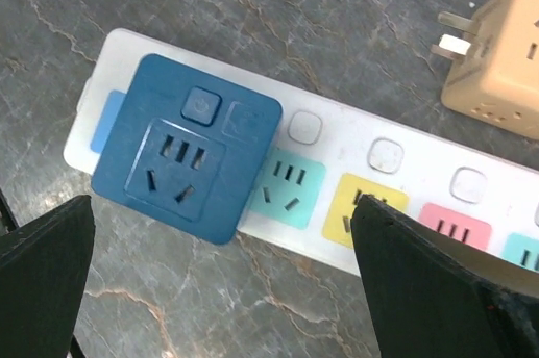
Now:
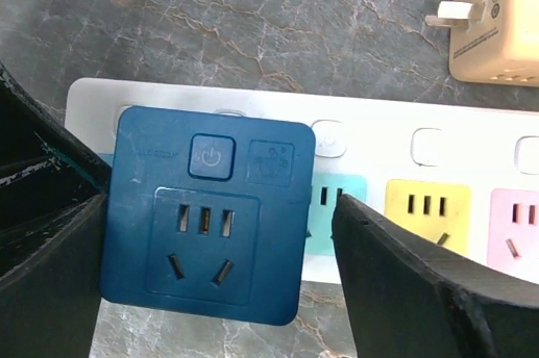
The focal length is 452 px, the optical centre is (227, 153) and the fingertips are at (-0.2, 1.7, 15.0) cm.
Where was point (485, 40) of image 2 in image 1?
[471, 74]
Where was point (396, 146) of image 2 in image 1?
[358, 148]
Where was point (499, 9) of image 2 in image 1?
[487, 51]
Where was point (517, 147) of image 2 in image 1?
[455, 174]
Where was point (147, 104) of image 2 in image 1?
[166, 56]
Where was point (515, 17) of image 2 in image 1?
[495, 59]
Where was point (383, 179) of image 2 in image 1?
[339, 171]
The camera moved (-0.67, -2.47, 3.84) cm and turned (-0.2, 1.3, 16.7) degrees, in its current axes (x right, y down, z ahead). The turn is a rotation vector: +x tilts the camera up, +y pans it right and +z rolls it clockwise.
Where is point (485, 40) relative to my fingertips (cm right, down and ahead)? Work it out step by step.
Same point in image 1: (471, 74)
Lens distortion: small
Corrected for the turn = (471, 74) rotated by (0.2, -1.3, -16.7) degrees = (426, 9)
Disparity in x = 426 - 485 = -59 px
Pixels from centre = 426 - 227 = 199 px
Depth = (focal length × move right - pixels from centre × move ahead) / disparity = (452 × (-0.67) - 199 × 3.84) / (-59) = (-302.84 - 764.16) / (-59) = -1067 / (-59) = 18.1 cm
Right of the camera = (x - centre x) × depth / focal length = (485 - 227) × 18.1 / 452 = 10.3 cm
Down from the camera = (y - centre y) × depth / focal length = (40 - 153) × 18.1 / 452 = -4.5 cm
From the fingertips = (right, down, depth) - fingertips = (10.3, -4.5, 18.1) - (-0.2, 1.7, 15.0) = (10.5, -6.2, 3.1) cm
Between the fingers? no
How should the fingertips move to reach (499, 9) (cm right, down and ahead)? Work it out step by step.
Same point in image 1: (487, 51)
Lens distortion: small
Corrected for the turn = (487, 51) rotated by (0.2, -1.3, -16.7) degrees = (434, -18)
Disparity in x = 434 - 499 = -65 px
Pixels from centre = 434 - 227 = 207 px
Depth = (focal length × move right - pixels from centre × move ahead) / disparity = (452 × (-0.67) - 207 × 3.84) / (-65) = (-302.84 - 794.88) / (-65) = -1097.72 / (-65) = 16.9 cm
Right of the camera = (x - centre x) × depth / focal length = (499 - 227) × 16.9 / 452 = 10.2 cm
Down from the camera = (y - centre y) × depth / focal length = (9 - 153) × 16.9 / 452 = -5.4 cm
From the fingertips = (right, down, depth) - fingertips = (10.2, -5.4, 16.9) - (-0.2, 1.7, 15.0) = (10.4, -7.1, 1.9) cm
Between the fingers? no
